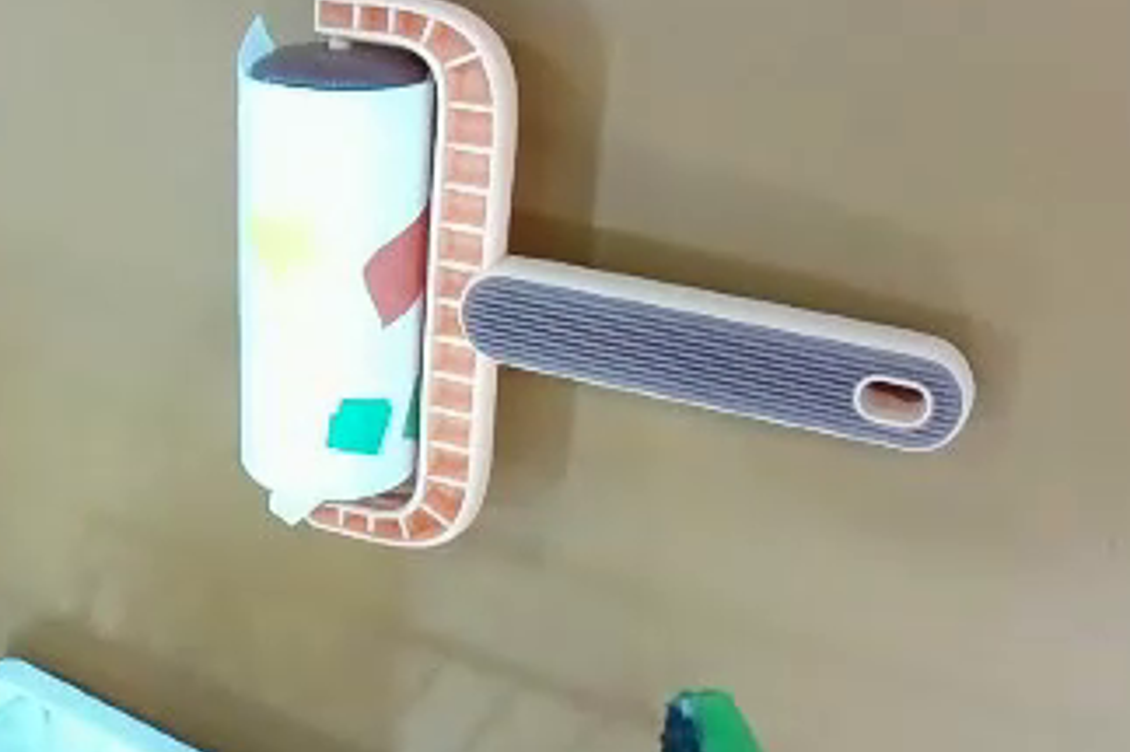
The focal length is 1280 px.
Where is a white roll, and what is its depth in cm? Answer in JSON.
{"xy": [334, 131], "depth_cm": 26.2}
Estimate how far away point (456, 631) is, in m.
0.362
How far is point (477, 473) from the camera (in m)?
0.303
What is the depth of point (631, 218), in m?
0.285
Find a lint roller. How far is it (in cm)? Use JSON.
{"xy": [488, 313], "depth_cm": 28.2}
